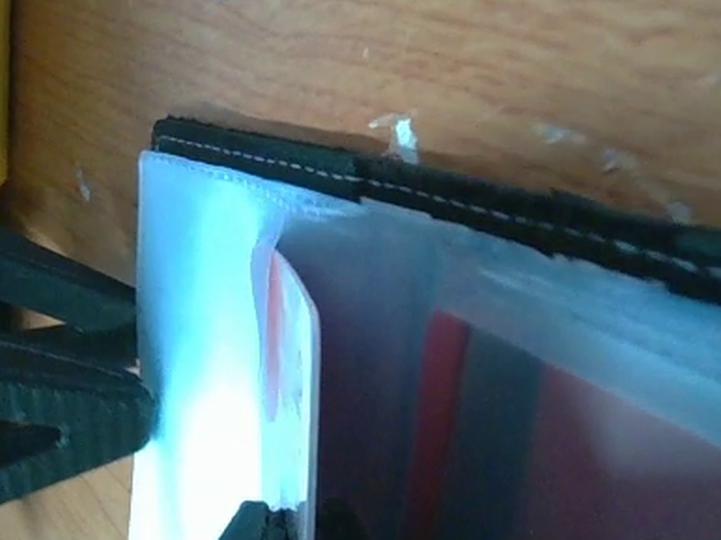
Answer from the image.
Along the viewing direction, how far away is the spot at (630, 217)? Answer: about 71 mm
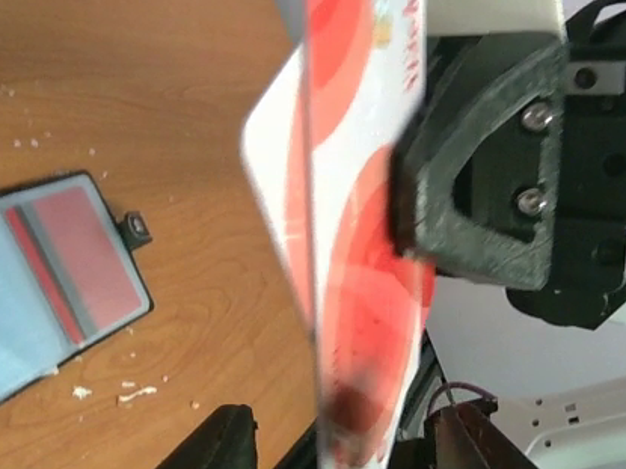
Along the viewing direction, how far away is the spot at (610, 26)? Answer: about 219 mm
